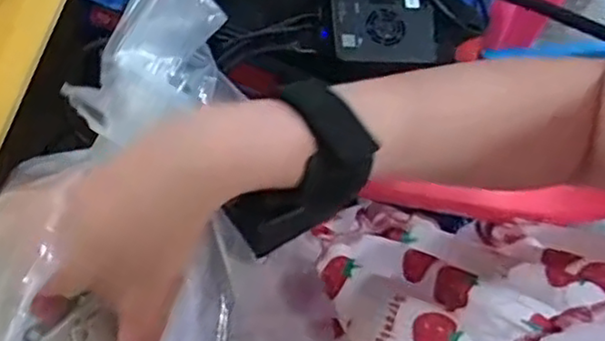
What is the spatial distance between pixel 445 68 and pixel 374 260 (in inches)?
4.92

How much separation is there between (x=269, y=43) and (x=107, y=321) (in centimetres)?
26.6

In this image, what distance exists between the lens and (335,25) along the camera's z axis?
50.6cm

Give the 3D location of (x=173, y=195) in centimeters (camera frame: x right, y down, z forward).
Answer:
(-5.9, 1.1, 29.7)

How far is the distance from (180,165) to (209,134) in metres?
0.019

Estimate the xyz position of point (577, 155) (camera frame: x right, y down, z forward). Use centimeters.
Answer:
(13.2, -1.0, 36.5)

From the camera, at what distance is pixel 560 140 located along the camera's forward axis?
359 mm

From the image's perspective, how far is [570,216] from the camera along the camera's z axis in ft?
1.654

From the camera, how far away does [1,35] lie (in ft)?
1.420

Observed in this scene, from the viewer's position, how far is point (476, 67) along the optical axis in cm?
37.2

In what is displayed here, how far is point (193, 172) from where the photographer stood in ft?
0.966

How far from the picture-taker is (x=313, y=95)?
31.6 cm

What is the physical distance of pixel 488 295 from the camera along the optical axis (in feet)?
1.142

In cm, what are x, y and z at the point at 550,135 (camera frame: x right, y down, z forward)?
(11.8, -2.0, 35.7)

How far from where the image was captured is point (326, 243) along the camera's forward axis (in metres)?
0.453
